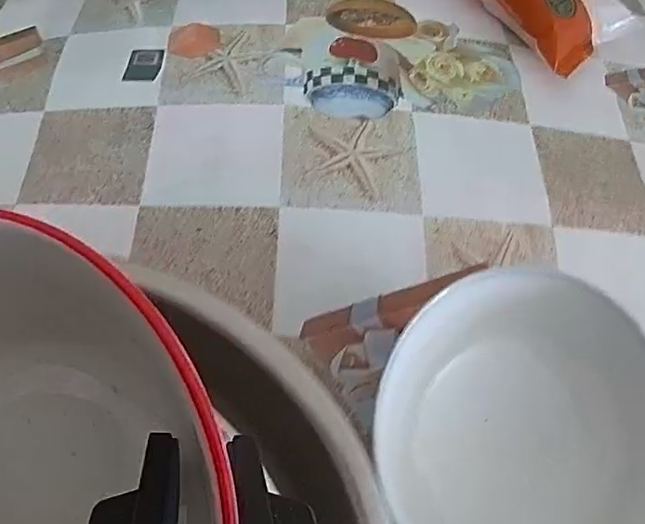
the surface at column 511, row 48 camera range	12.5 in
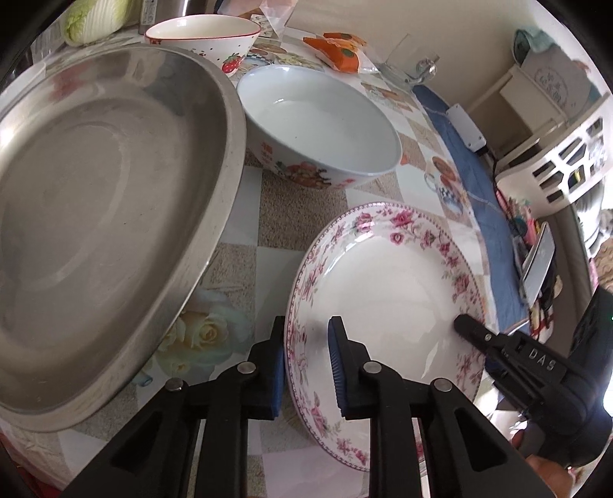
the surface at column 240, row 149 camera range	3.3 in
